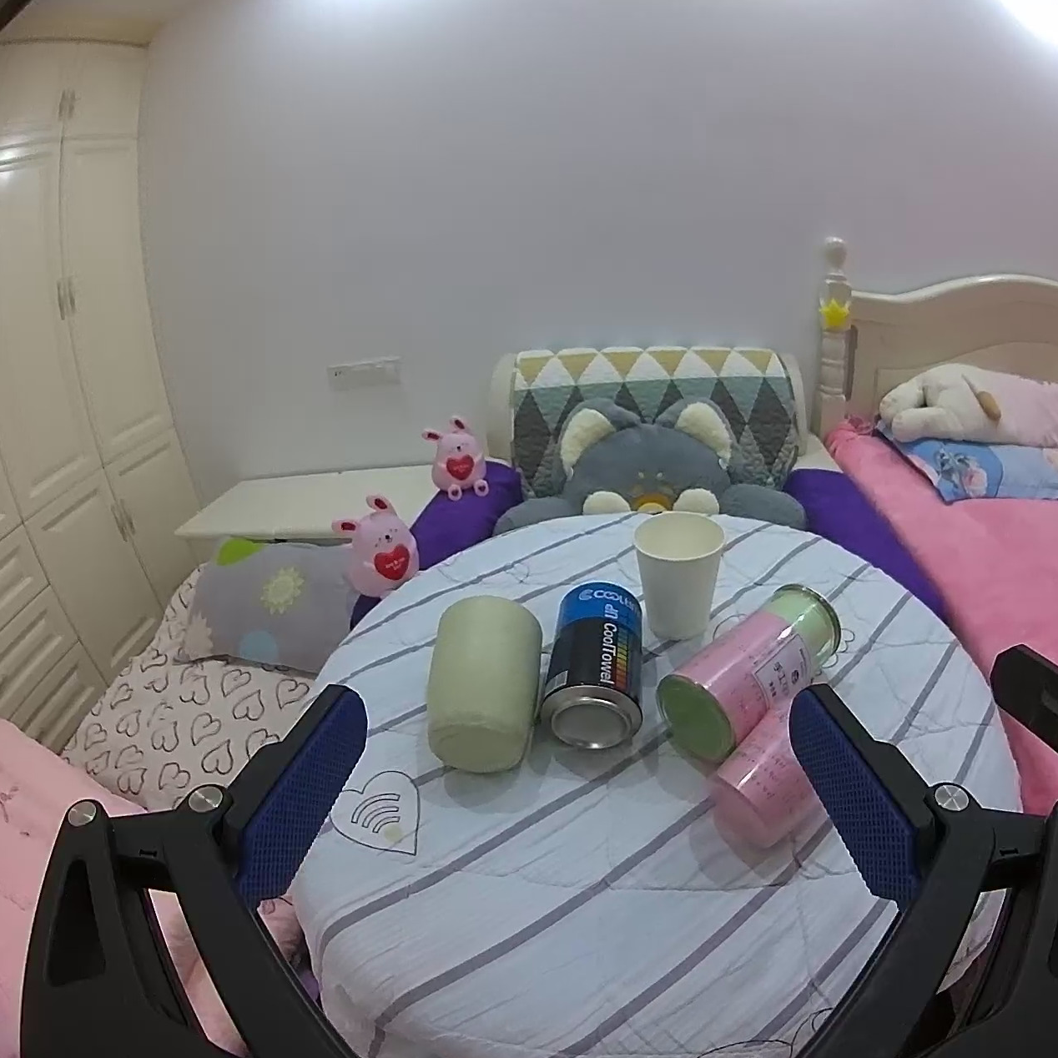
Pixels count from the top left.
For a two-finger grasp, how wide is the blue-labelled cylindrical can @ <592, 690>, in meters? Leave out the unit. 0.059
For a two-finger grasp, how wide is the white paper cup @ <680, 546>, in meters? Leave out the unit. 0.058
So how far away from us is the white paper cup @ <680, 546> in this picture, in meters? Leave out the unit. 0.398
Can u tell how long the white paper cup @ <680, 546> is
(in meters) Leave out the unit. 0.102
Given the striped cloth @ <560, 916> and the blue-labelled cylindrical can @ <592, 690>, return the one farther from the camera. blue-labelled cylindrical can
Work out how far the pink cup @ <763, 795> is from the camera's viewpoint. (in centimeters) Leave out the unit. 22.5
